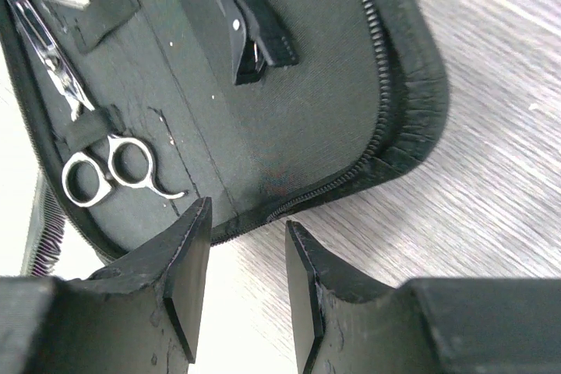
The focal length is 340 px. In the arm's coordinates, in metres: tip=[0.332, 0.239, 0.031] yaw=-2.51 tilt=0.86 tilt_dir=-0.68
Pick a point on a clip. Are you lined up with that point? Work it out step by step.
Clip: pixel (253, 39)
Spot straight below the gripper: (256, 223)
Error right in the image ≈ 0.004 m
Error up in the image ≈ 0.076 m
Image right, in the arm's axes = (cos(yaw), sin(yaw)) = (cos(-2.51), sin(-2.51)) = (-0.807, -0.590)
Image up, in the arm's axes = (-sin(yaw), cos(yaw)) = (0.590, -0.807)
Move = error right × image right + error up × image up = 0.004 × (-0.807, -0.590) + 0.076 × (0.590, -0.807) = (0.042, -0.064) m
Target = tip + move = (0.332, 0.239) + (0.042, -0.064) = (0.374, 0.175) m
Distance to move = √(0.042² + (-0.064)²) = 0.077 m
Lined up (within 0.02 m)? 0.077 ≥ 0.02, so no
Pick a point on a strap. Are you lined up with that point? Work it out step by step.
Strap: pixel (86, 125)
Spot straight below the gripper: (256, 223)
Error right in the image ≈ -0.093 m
Error up in the image ≈ 0.048 m
Image right, in the arm's axes = (cos(yaw), sin(yaw)) = (cos(-2.51), sin(-2.51)) = (-0.807, -0.590)
Image up, in the arm's axes = (-sin(yaw), cos(yaw)) = (0.590, -0.807)
Move = error right × image right + error up × image up = -0.093 × (-0.807, -0.590) + 0.048 × (0.590, -0.807) = (0.103, 0.016) m
Target = tip + move = (0.332, 0.239) + (0.103, 0.016) = (0.435, 0.255) m
Distance to move = √(0.103² + 0.016²) = 0.104 m
Lined up (within 0.02 m)? 0.104 ≥ 0.02, so no
